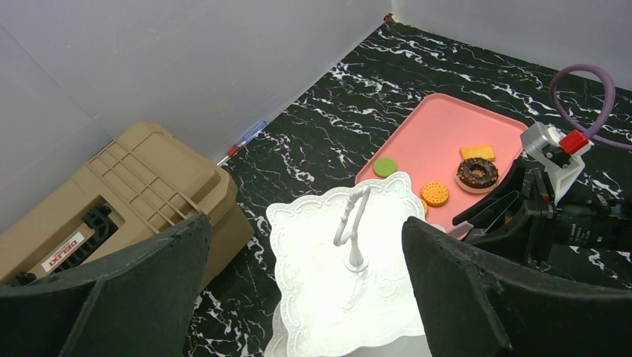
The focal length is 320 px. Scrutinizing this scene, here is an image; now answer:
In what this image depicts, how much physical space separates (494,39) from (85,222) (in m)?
0.915

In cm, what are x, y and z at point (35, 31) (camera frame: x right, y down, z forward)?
(-37.3, -20.4, 43.3)

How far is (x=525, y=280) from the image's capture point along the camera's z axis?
74mm

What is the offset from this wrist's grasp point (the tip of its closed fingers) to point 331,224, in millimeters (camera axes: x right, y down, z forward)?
(22, 23, 158)

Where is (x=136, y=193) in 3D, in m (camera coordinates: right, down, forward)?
(-0.238, 0.017, 0.439)

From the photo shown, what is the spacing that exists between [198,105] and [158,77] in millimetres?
97

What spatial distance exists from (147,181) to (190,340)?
0.278 metres

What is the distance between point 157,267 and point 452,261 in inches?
3.53

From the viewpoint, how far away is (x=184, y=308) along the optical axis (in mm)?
119

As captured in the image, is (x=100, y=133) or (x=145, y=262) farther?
(x=100, y=133)

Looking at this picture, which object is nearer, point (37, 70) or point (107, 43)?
point (37, 70)

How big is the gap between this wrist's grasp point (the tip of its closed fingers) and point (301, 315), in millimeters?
150

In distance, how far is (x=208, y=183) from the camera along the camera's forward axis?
0.443 meters

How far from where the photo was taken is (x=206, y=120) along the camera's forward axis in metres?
0.682

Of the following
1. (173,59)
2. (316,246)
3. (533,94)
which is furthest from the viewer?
(533,94)

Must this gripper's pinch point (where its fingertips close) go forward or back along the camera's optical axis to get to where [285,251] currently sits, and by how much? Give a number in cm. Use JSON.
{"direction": "forward", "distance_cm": 14.9}

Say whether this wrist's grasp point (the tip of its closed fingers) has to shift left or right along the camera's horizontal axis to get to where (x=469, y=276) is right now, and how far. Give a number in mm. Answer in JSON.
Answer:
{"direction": "right", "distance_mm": 46}

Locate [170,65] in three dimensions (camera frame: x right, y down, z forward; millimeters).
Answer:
(-252, -210, 576)

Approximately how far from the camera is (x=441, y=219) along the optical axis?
55.9 cm

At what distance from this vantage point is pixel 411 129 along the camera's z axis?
0.678 metres

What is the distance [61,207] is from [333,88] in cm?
60.1

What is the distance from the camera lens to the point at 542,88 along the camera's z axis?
0.674m

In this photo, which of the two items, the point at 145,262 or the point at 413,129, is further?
the point at 413,129

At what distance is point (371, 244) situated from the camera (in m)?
0.297

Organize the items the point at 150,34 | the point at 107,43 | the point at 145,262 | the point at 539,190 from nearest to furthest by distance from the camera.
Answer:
the point at 145,262
the point at 539,190
the point at 107,43
the point at 150,34

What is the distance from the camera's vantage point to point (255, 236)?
0.616 m

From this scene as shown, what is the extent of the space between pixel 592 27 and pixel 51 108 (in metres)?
0.978
